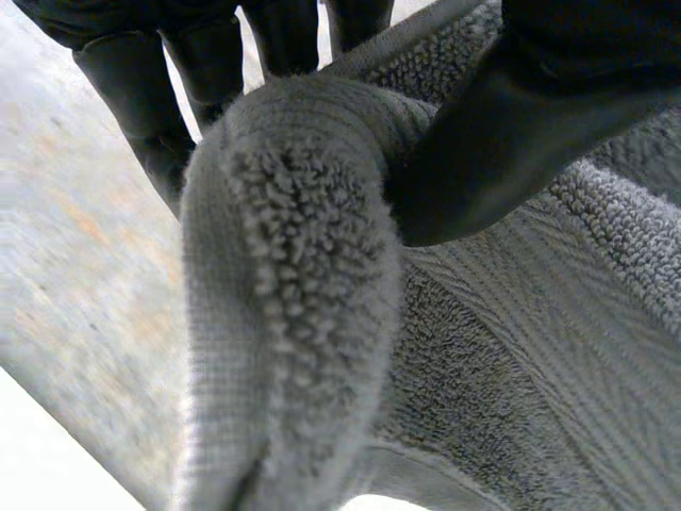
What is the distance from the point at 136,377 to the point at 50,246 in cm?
23.8

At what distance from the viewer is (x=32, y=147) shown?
640 mm

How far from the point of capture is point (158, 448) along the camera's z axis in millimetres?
617

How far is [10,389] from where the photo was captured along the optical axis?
601 mm

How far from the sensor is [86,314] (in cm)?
62.4

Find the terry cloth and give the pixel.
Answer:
(320, 320)

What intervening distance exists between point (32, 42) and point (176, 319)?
0.497 metres

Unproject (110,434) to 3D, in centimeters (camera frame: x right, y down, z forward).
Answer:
(-34.1, 25.9, 60.9)

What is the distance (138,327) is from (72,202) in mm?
219

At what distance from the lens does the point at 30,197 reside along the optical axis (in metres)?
0.632

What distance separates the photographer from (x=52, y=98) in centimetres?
65.3

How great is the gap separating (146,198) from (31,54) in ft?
0.956

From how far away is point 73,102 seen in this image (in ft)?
2.153

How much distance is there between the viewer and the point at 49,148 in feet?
2.112

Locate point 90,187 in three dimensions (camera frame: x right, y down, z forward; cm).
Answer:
(-39.0, -11.1, 64.5)
